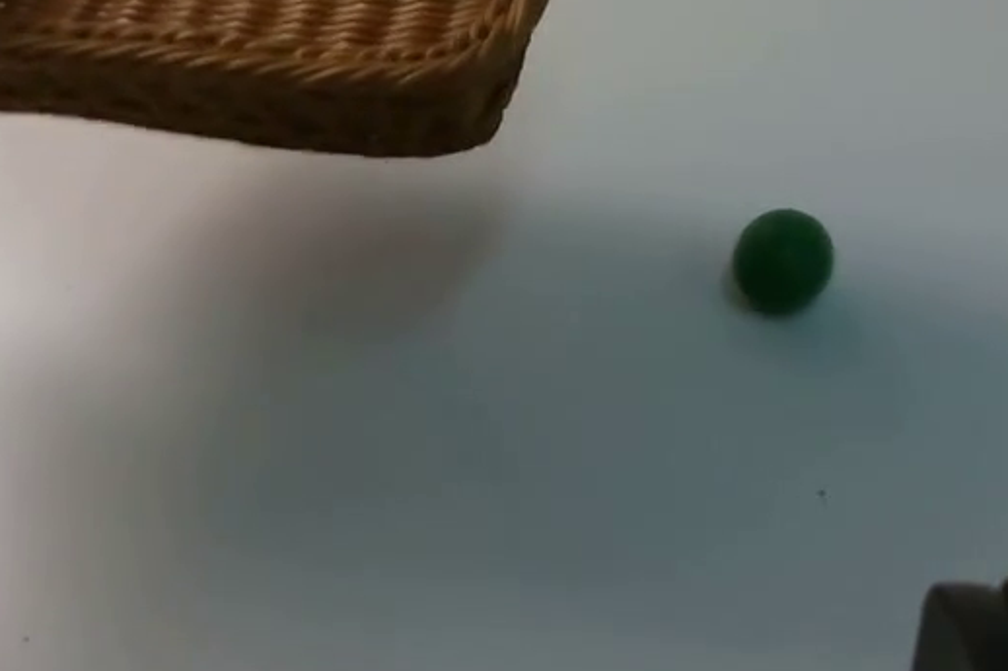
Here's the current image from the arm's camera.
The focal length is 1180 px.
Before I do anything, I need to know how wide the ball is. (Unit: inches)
1.7in

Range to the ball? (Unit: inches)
19.3in

